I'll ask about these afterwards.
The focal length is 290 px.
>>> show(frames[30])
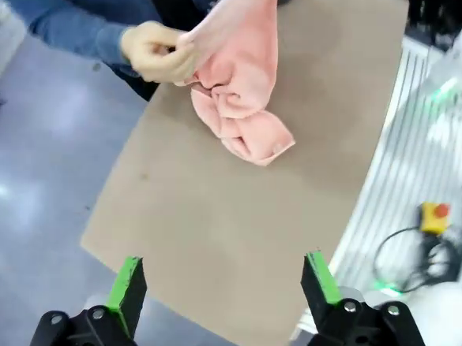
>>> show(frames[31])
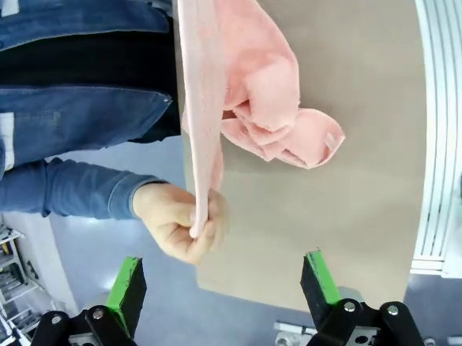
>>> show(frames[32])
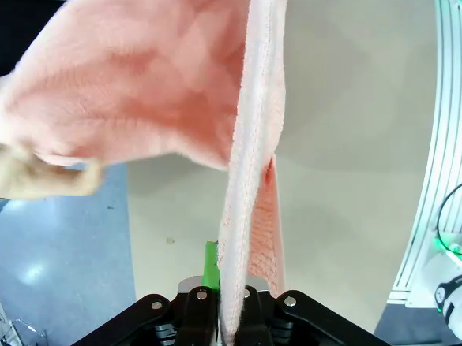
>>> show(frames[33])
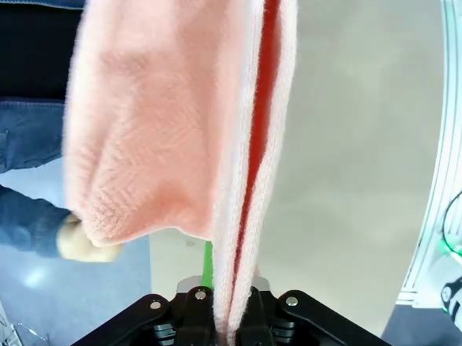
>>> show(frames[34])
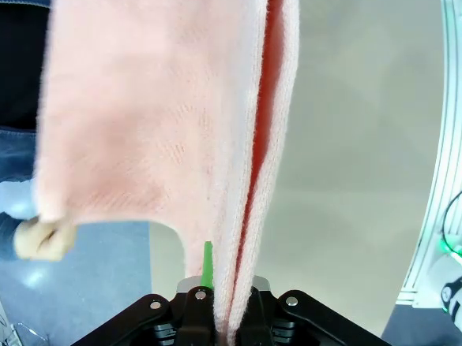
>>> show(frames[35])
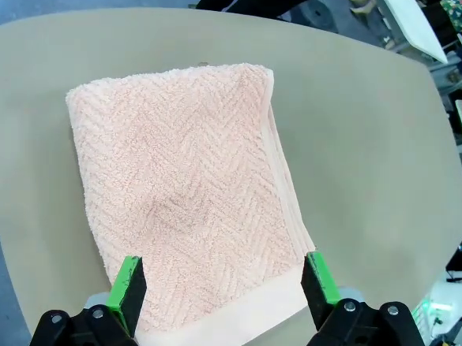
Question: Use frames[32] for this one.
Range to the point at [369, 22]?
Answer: about 42 centimetres

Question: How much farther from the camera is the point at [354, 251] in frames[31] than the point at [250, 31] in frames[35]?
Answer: 22 centimetres

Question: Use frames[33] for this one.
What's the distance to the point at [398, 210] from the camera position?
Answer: about 51 centimetres

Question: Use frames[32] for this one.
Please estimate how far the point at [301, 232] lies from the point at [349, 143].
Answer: about 19 centimetres

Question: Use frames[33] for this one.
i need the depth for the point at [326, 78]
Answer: about 49 centimetres

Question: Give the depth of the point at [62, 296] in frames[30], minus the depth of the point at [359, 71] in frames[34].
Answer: 112 centimetres

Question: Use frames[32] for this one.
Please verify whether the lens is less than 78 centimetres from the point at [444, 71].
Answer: yes

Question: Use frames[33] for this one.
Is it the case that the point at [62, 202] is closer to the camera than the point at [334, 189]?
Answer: no

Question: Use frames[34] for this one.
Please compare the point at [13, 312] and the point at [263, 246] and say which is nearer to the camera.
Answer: the point at [263, 246]

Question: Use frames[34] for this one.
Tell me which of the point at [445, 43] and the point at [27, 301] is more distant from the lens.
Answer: the point at [27, 301]

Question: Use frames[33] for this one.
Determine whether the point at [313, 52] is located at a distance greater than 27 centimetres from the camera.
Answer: yes

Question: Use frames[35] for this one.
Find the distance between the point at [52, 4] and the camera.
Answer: about 108 centimetres

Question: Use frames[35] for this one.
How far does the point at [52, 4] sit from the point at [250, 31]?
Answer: about 134 centimetres

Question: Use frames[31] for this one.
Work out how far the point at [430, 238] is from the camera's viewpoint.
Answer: about 64 centimetres

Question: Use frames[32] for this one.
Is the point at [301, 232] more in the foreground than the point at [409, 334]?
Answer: yes

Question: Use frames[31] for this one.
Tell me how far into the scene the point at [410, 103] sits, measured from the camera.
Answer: about 50 centimetres

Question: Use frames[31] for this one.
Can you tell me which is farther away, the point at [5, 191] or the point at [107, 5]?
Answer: the point at [107, 5]

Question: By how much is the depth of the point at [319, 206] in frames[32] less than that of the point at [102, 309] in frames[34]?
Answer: 141 centimetres

